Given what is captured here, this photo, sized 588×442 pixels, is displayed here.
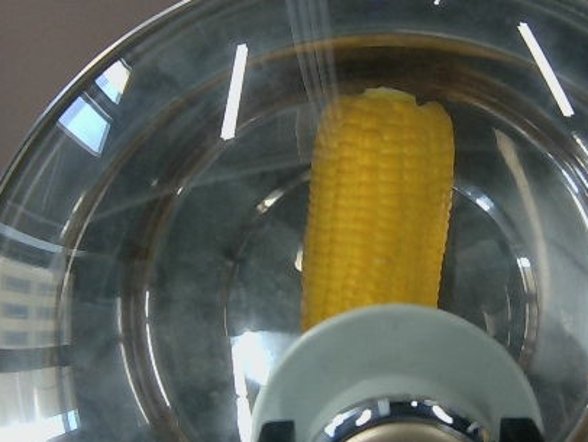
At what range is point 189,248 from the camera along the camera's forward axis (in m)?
0.273

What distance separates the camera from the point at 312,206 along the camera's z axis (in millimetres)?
247

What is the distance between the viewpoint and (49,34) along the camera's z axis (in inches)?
12.60

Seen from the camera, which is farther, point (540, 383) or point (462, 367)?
point (540, 383)

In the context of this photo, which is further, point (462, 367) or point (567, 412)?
point (567, 412)

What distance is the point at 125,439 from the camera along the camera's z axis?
0.231m

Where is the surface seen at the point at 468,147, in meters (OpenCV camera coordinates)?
(0.069, -0.029, 0.258)

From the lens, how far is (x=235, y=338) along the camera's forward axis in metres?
0.295

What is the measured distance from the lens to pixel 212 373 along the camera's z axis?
0.263 metres

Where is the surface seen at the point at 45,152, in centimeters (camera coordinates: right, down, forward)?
(-7.0, -1.9, 19.5)

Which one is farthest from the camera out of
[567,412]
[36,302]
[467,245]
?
[467,245]

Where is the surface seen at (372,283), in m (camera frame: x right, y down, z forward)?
(0.028, 0.022, 0.233)

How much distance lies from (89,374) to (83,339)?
1.2 centimetres

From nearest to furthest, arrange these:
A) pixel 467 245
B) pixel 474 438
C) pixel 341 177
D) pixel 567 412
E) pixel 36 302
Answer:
pixel 474 438 < pixel 36 302 < pixel 341 177 < pixel 567 412 < pixel 467 245

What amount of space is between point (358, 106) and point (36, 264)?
114mm

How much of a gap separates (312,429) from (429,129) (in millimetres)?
122

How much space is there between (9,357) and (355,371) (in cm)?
10.8

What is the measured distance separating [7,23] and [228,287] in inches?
6.40

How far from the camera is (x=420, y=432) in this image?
0.430 ft

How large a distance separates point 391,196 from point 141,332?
101 mm

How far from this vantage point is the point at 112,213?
8.80 inches

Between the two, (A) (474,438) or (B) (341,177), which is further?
(B) (341,177)

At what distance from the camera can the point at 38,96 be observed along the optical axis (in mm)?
325
